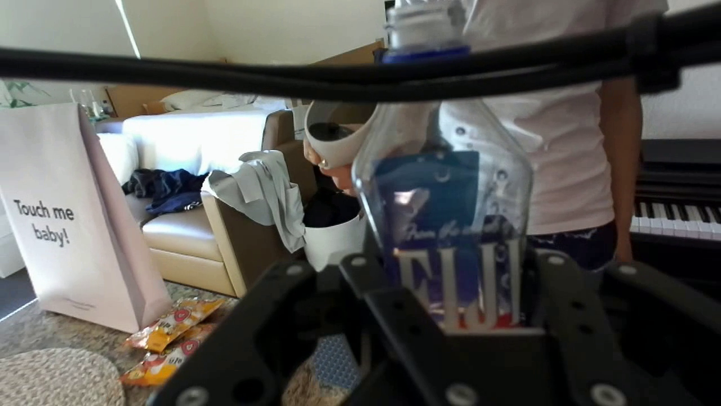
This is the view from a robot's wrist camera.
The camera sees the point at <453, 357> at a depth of 0.08 m.
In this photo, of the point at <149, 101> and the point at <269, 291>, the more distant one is the point at <149, 101>.
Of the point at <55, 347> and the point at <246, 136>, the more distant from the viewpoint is the point at <246, 136>.
